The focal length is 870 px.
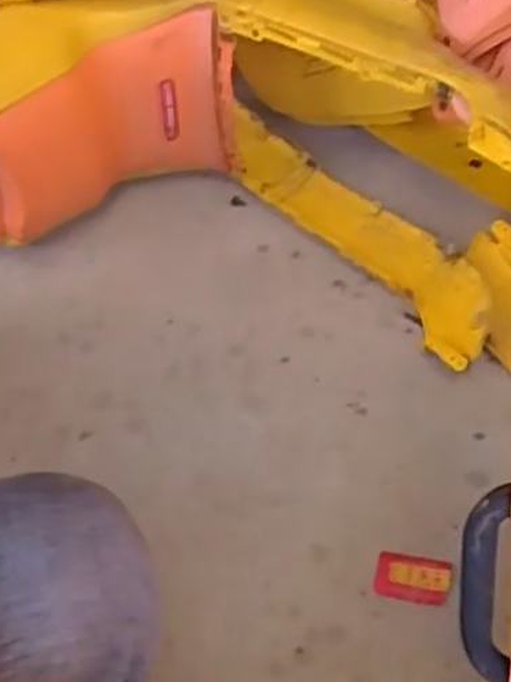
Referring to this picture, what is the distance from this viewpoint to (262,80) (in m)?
1.289

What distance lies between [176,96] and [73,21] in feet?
0.502

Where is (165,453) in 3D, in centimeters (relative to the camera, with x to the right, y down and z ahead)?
(-9.8, 12.4, 95.4)

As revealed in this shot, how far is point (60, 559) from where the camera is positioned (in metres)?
0.334

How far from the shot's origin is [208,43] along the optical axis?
109.1cm

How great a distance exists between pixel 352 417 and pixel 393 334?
13.2 cm

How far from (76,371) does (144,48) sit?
398mm

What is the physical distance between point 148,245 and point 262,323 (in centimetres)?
20.3

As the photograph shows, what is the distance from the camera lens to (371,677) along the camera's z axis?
2.586 feet

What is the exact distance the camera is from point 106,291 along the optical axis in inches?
43.52

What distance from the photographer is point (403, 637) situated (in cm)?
81.1

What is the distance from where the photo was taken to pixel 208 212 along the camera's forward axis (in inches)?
47.18

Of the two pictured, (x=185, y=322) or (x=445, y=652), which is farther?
(x=185, y=322)

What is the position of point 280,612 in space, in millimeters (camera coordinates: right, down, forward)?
(24, 264, 834)

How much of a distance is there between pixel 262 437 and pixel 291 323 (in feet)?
0.553

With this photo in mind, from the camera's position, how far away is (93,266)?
1.143m

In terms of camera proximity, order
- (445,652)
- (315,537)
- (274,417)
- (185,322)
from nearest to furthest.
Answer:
(445,652)
(315,537)
(274,417)
(185,322)

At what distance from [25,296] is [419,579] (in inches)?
23.53

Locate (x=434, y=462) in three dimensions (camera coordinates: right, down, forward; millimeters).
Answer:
(194, 131, 929)

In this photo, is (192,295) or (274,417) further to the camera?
(192,295)

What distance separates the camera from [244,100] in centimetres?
135.9

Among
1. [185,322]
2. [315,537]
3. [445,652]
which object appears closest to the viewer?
[445,652]

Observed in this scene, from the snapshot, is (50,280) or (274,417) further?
(50,280)
